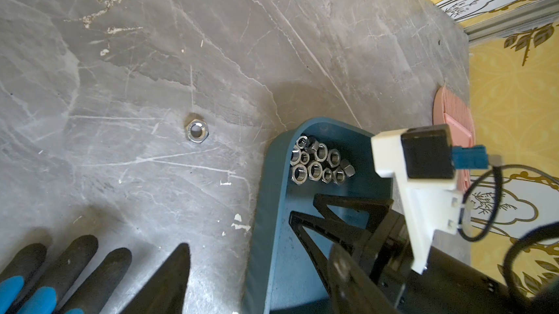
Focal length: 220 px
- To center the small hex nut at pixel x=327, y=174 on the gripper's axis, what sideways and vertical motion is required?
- right 100 mm, down 98 mm
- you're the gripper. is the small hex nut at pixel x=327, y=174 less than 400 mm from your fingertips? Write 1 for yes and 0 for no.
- 1
